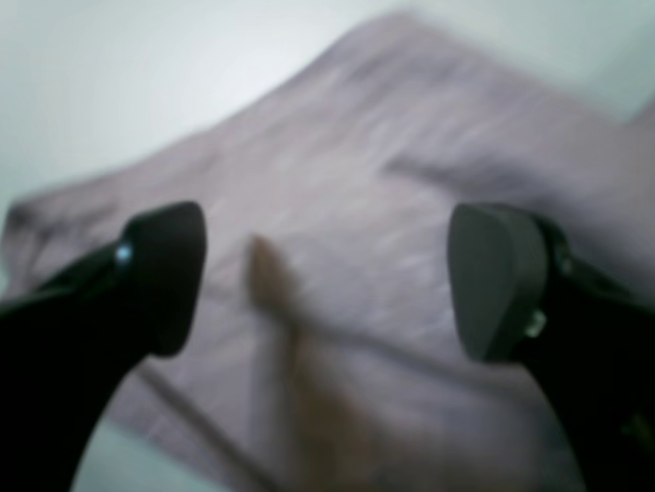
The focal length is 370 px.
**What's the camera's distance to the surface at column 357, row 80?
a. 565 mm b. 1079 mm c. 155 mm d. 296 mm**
c.

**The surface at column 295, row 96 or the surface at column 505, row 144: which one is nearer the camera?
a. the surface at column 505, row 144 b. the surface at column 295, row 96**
a.

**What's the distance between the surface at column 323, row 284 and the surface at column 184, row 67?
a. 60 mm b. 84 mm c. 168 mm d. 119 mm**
d.

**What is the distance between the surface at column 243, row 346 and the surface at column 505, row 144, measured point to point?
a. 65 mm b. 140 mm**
b.

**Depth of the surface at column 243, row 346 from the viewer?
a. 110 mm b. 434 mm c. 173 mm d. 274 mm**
c.

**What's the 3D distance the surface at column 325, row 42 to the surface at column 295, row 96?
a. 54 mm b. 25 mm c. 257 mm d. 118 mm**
b.

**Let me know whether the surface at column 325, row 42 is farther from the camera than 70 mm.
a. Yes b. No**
a.

